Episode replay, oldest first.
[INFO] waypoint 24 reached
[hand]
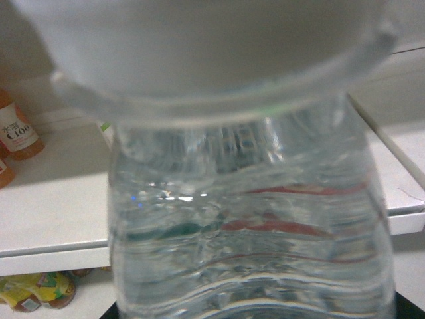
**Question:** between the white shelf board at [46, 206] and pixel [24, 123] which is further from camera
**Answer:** pixel [24, 123]

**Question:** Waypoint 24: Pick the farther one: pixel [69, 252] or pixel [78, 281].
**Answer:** pixel [78, 281]

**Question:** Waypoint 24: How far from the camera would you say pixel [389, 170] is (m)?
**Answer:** roughly 0.31 m

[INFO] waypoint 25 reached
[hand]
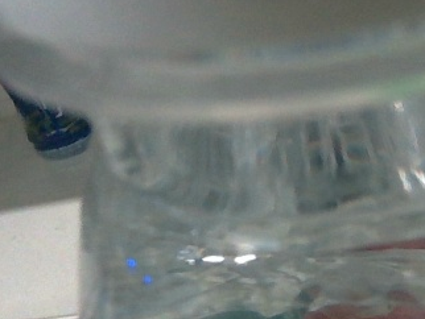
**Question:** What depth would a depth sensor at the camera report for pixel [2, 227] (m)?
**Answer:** roughly 0.48 m

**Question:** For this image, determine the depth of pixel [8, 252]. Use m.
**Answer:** roughly 0.45 m

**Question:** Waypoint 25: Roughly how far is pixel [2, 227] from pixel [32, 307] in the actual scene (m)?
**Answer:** roughly 0.13 m

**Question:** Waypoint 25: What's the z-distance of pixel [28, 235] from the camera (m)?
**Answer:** roughly 0.46 m

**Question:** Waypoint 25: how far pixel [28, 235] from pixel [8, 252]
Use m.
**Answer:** roughly 0.02 m

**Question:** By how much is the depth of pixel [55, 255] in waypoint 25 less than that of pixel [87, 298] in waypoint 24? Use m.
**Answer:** 0.17 m

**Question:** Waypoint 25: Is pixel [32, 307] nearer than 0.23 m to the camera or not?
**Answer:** no

